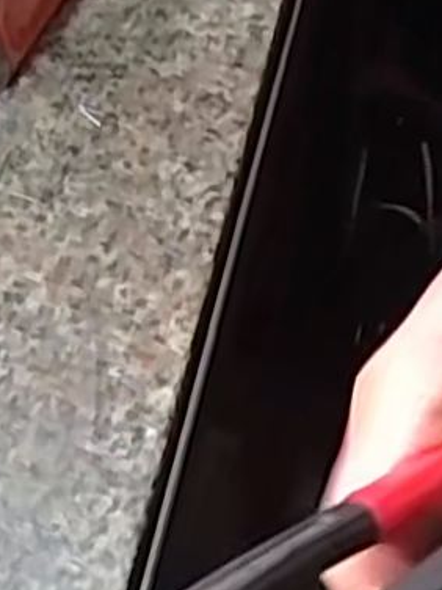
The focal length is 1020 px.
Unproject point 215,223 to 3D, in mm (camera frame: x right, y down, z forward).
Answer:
(-2, -26, 369)

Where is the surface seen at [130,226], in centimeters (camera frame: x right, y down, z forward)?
(-3.3, -2.5, 37.1)

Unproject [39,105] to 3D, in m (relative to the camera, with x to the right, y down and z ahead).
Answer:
(-0.071, -0.074, 0.403)

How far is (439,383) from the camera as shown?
0.21 m

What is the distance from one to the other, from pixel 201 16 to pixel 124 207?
9.8 centimetres

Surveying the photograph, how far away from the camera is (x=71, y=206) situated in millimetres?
377

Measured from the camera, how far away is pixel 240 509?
3.615 feet

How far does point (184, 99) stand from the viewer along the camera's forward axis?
40.0cm

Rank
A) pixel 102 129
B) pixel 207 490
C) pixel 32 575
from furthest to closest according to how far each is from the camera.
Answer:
pixel 207 490 > pixel 102 129 > pixel 32 575

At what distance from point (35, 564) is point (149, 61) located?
204mm

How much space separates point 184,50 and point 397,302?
658mm

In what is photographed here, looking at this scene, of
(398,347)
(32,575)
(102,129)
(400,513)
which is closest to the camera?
(400,513)

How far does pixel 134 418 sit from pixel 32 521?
46 millimetres

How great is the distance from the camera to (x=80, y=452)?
1.068 ft

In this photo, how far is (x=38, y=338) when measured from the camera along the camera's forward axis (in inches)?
13.73

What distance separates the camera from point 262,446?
107.1 centimetres

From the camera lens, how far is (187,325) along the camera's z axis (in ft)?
1.14

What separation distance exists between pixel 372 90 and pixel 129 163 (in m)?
0.67

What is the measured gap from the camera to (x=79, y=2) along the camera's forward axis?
0.43 meters

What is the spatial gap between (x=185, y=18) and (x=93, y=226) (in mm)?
106

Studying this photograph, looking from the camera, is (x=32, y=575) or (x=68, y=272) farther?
(x=68, y=272)

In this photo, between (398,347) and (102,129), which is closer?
(398,347)

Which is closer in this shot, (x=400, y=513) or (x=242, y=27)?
(x=400, y=513)
